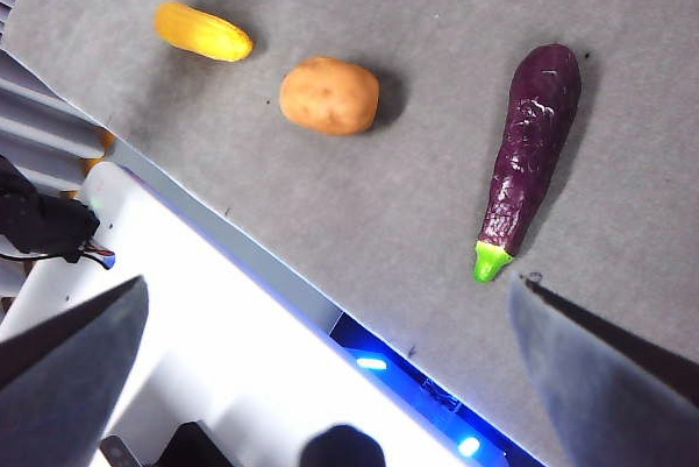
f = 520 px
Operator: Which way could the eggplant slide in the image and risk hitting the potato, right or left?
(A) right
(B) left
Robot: B
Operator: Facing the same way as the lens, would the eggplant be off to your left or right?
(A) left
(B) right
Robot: B
